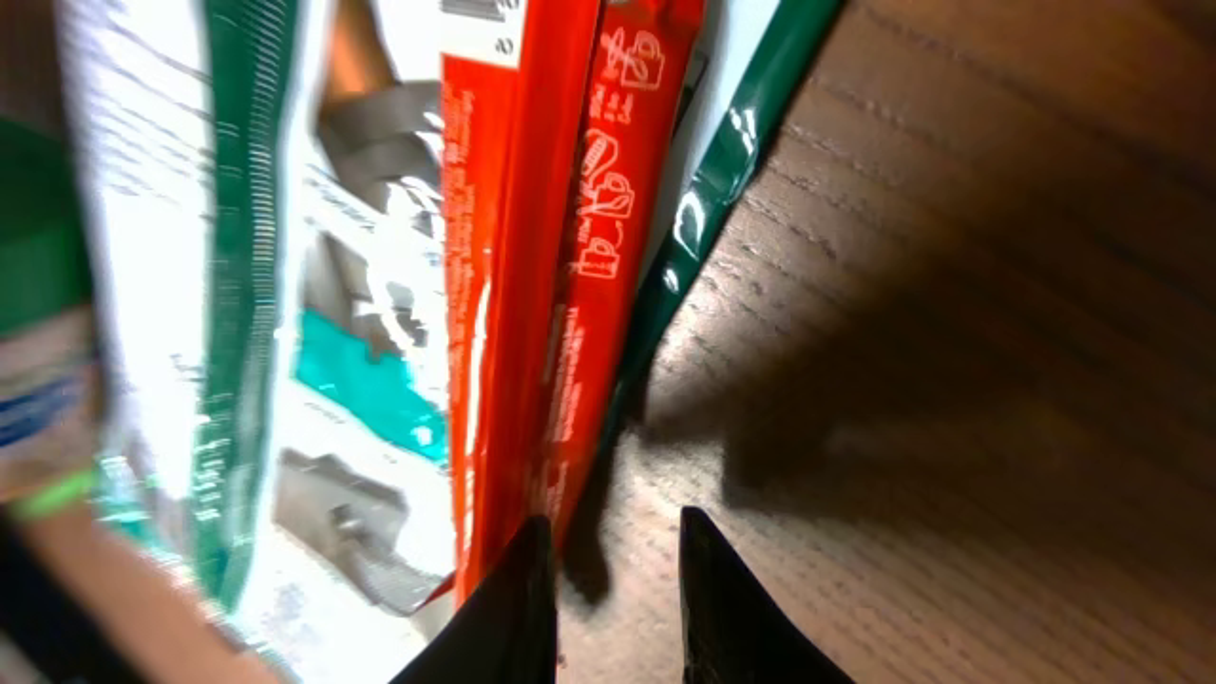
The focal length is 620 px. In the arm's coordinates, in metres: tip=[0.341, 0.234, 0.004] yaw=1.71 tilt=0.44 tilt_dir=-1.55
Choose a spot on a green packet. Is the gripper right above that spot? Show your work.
Green packet: pixel (715, 149)
Going straight down, the gripper lands at: (640, 508)
Offset right in the image ~ 0.012 m
Offset up in the image ~ 0.061 m
Image right, in the arm's axes = (cos(yaw), sin(yaw)) = (cos(1.71), sin(1.71)) = (-0.139, 0.990)
Image up, in the arm's axes = (-sin(yaw), cos(yaw)) = (-0.990, -0.139)
Move = offset right * image right + offset up * image up = 0.012 * (-0.139, 0.990) + 0.061 * (-0.990, -0.139) = (-0.062, 0.003) m
Target = tip + move = (0.341, 0.234) + (-0.062, 0.003) = (0.279, 0.237) m
Distance to move = sqrt((-0.062)**2 + 0.003**2) = 0.062 m
Lined up (within 0.02 m)? 0.062 >= 0.02, so no
